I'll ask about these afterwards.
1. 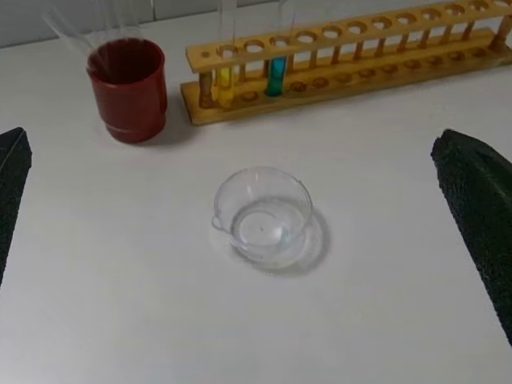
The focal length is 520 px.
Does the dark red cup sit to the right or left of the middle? left
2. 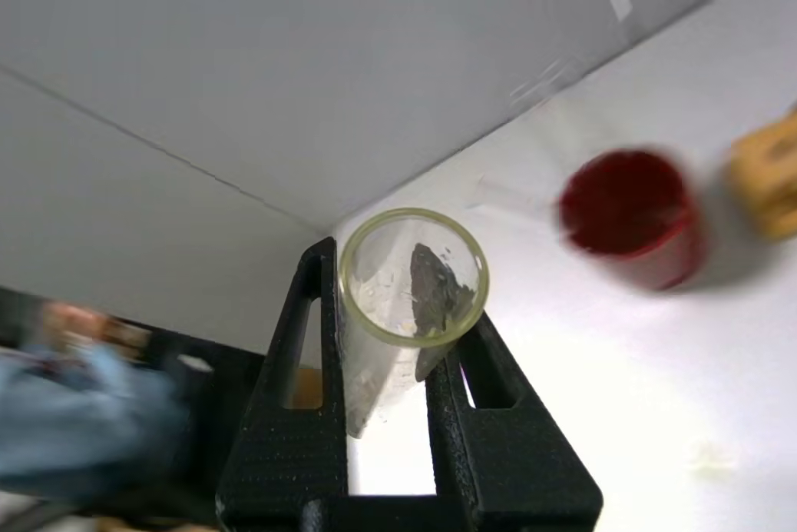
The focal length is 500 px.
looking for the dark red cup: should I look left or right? right
